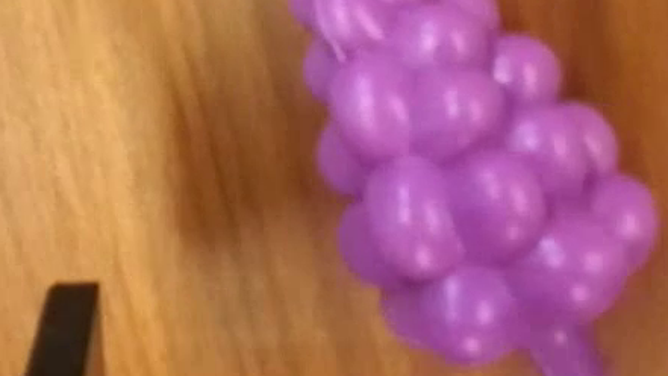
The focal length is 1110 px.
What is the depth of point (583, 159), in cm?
17.1
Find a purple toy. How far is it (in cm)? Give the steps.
Location: (500, 223)
Opposite edges: (340, 223), (555, 55)
Size in pixels = sqrt((555 - 340)**2 + (223 - 55)**2) = 273 px
Real size ~ 4.3 cm
Distance = focal length * real size / size in pixels = 1110 * 4.3 / 273 = 17.5 cm
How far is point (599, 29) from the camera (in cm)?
18.6
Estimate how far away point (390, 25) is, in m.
0.168
